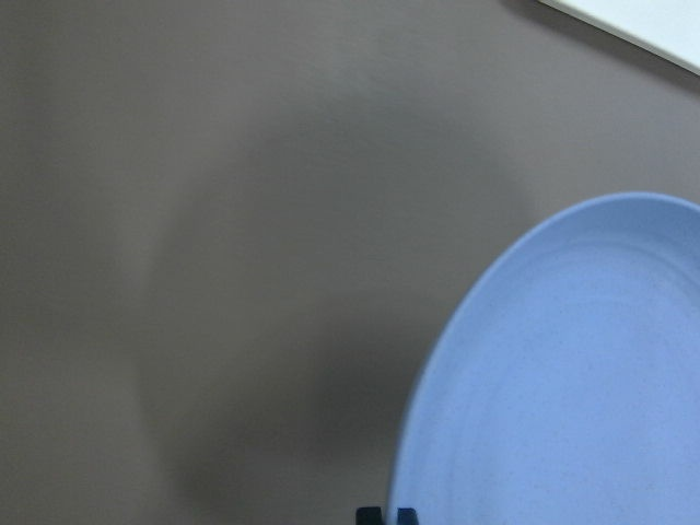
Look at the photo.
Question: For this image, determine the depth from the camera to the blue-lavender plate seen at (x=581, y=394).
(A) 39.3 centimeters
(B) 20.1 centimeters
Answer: B

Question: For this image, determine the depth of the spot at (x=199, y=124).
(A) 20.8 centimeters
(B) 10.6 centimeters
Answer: A

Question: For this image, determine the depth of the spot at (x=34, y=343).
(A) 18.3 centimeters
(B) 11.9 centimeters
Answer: A

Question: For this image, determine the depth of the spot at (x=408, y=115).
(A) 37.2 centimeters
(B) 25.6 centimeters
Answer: B

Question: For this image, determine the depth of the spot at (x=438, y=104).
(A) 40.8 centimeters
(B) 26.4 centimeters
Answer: B

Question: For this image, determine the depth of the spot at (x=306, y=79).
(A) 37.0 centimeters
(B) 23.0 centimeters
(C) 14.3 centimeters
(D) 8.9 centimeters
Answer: B

